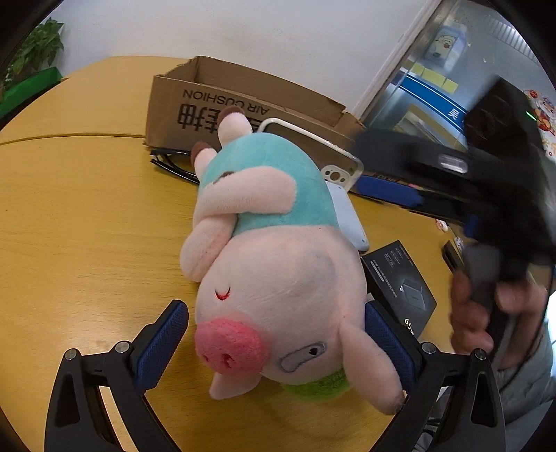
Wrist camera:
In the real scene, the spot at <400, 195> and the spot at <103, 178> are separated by 27.5 cm, point to point.
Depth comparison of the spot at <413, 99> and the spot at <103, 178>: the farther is the spot at <413, 99>.
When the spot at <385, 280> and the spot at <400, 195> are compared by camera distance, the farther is the spot at <385, 280>.
